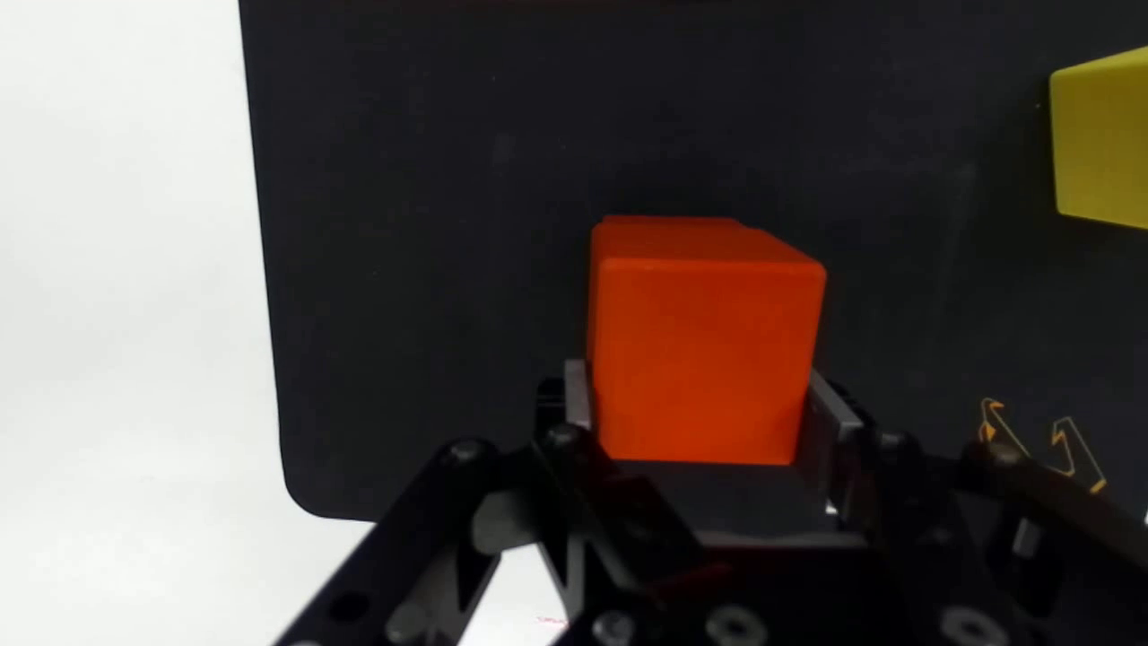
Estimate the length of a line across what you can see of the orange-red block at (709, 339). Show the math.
Real size ≈ 5.3 cm
Endpoints: (588, 335), (813, 344)
Size in pixels = sqrt((813 - 588)^2 + (344 - 335)^2) = 225 px
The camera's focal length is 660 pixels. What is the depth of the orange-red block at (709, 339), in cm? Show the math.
Distance from the camera = focal length * real size / size in pixels = 660 * 5.3 / 225 = 15.5 cm
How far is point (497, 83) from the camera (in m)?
0.244
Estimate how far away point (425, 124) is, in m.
0.250
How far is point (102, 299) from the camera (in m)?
0.285
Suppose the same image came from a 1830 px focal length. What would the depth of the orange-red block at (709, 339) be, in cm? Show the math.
Distance from the camera = focal length * real size / size in pixels = 1830 * 5.3 / 225 = 43.1 cm
